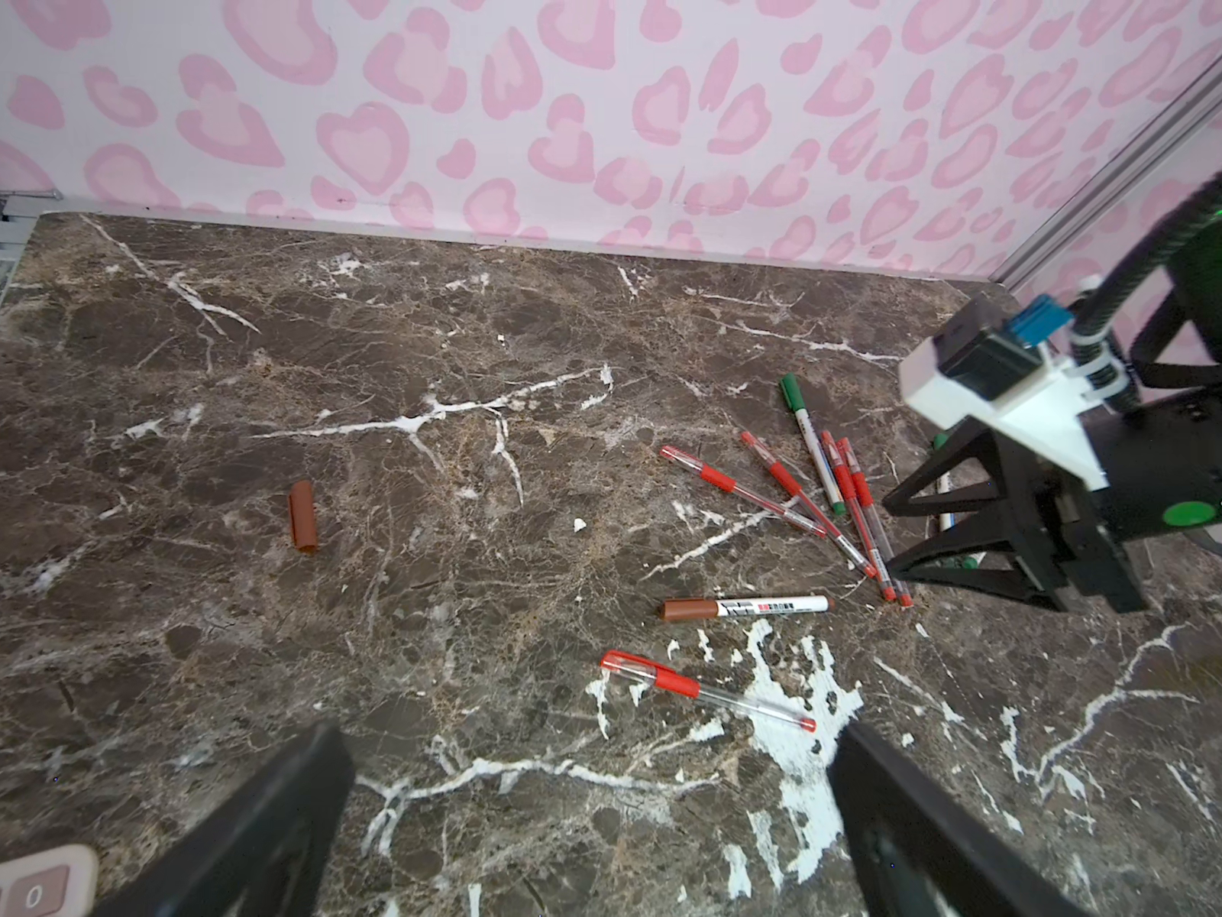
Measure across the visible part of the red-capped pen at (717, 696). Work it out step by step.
Actual span ≈ 15.2 cm
Opposite edges: (603, 657), (815, 730)
Apparent span = √((815 - 603)² + (730 - 657)²) = 224 px
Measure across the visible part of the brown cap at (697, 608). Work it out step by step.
Actual span ≈ 4.1 cm
Opposite edges: (661, 610), (717, 608)
Apparent span = √((717 - 661)² + (610 - 608)²) = 56 px
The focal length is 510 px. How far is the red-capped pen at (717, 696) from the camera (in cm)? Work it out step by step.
Distance = focal length · actual span / apparent span = 510 · 15.2 / 224 = 34.6 cm
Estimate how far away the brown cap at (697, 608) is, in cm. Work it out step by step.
Distance = focal length · actual span / apparent span = 510 · 4.1 / 56 = 37.3 cm
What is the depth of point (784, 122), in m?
0.519
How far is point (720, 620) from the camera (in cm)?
36.8
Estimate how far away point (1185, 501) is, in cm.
22.4
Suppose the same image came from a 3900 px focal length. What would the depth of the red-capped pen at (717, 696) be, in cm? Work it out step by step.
Distance = focal length · actual span / apparent span = 3900 · 15.2 / 224 = 264.6 cm
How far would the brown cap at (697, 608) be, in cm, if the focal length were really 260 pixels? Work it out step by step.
Distance = focal length · actual span / apparent span = 260 · 4.1 / 56 = 19.0 cm
